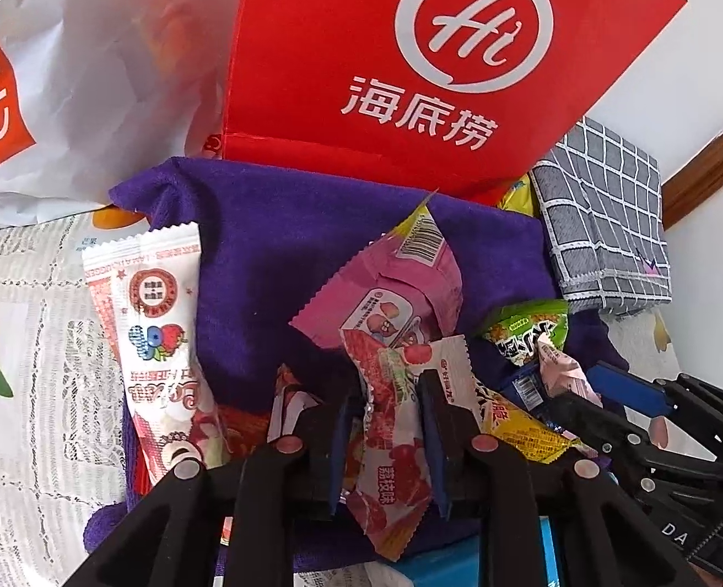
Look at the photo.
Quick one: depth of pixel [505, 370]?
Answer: 213 mm
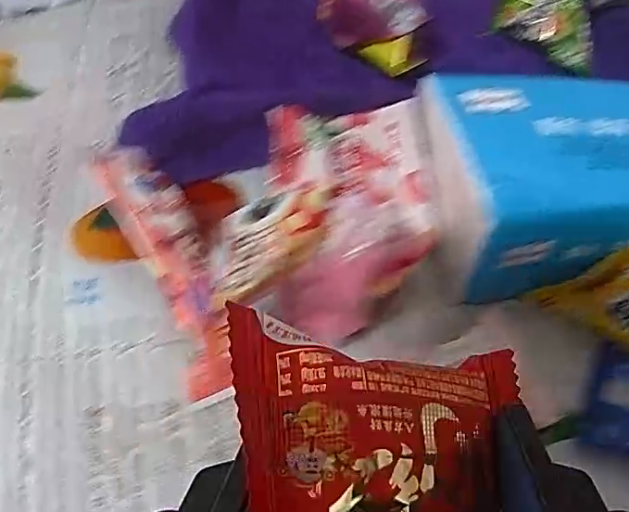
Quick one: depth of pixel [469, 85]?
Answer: 239 mm
